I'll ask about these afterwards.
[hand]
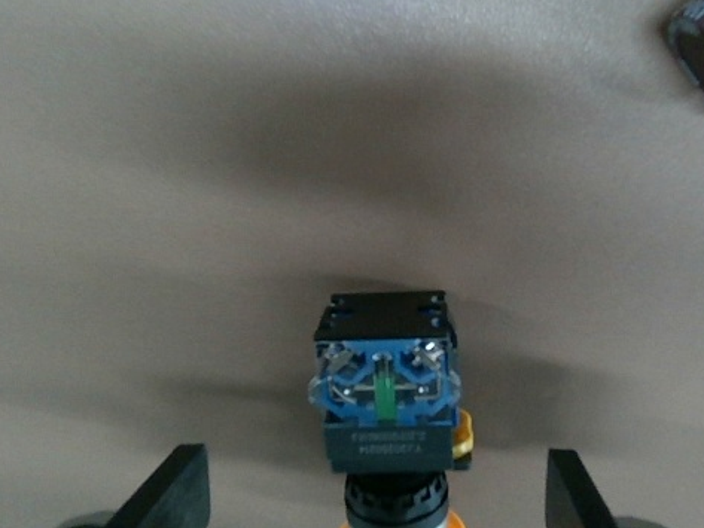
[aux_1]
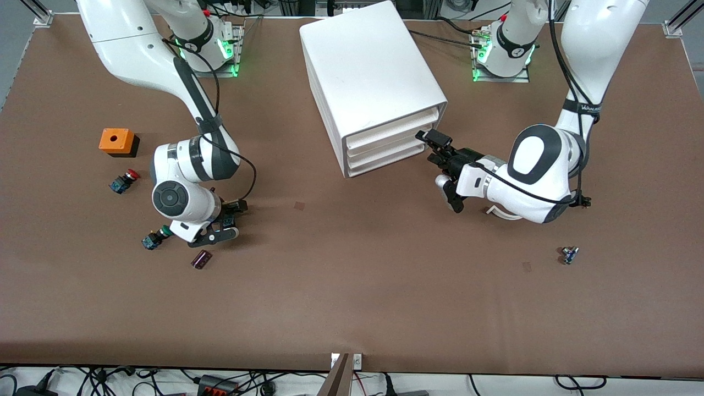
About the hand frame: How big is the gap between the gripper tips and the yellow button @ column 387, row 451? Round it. 2 cm
